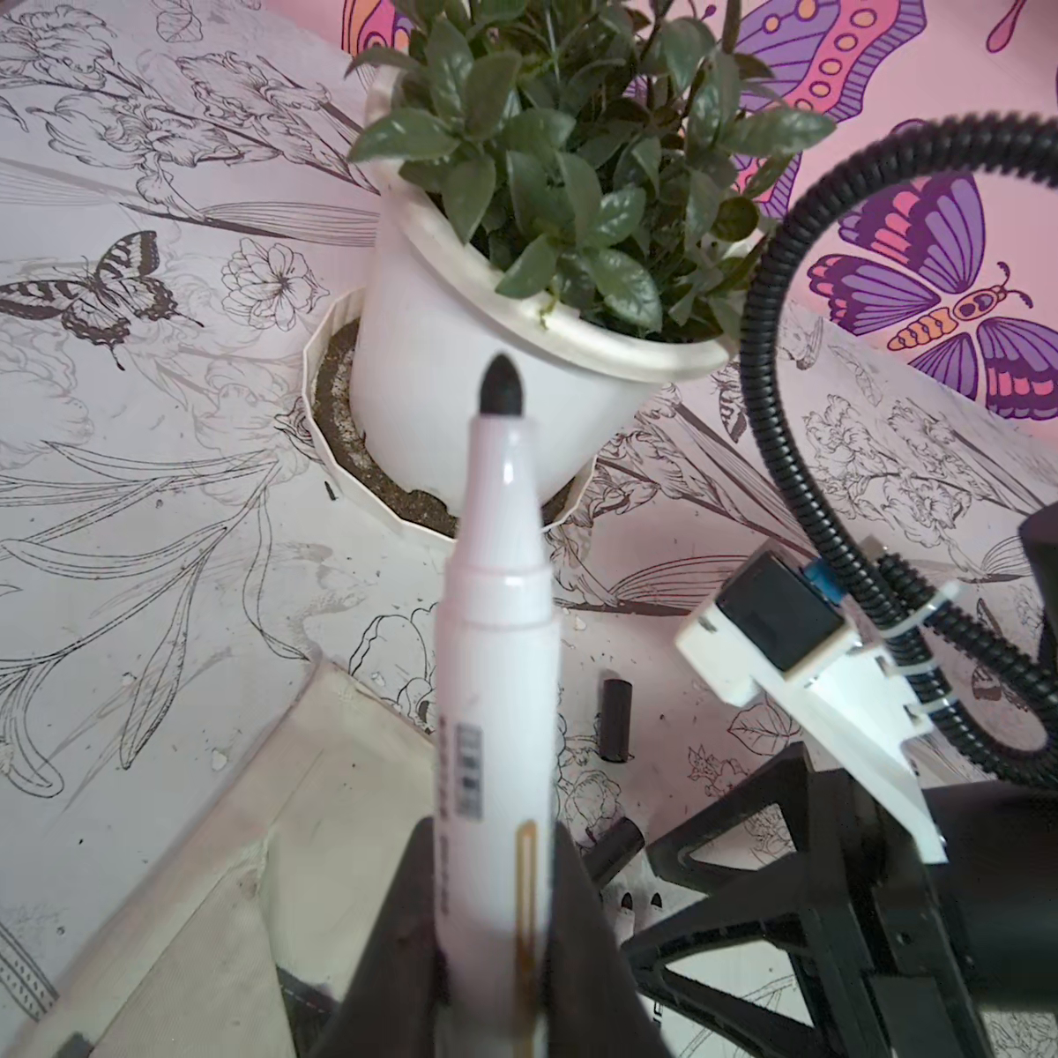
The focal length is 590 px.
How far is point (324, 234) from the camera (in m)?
0.367
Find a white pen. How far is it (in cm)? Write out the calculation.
Location: (495, 626)
Edge pixels: (438, 705), (556, 707)
Size in pixels = √((556 − 438)² + (707 − 705)²) = 118 px
True size ≈ 1.2 cm
Depth = focal length × true size ÷ size in pixels = 590 × 1.2 ÷ 118 = 6.0 cm
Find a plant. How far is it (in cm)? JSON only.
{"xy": [577, 134], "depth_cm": 17.9}
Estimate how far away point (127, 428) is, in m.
0.267
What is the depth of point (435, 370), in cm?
23.1
